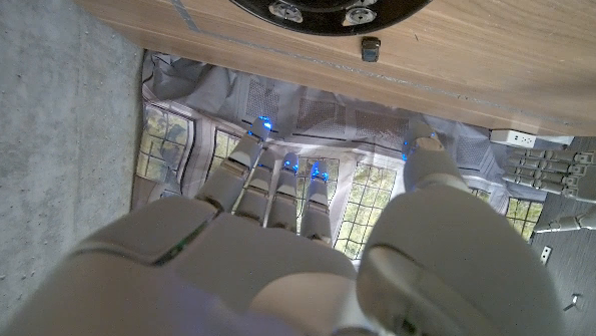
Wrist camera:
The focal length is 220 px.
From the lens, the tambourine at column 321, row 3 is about 234 millimeters away.
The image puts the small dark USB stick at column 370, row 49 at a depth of 372 millimeters.
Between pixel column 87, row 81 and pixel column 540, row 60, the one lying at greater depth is pixel column 87, row 81.
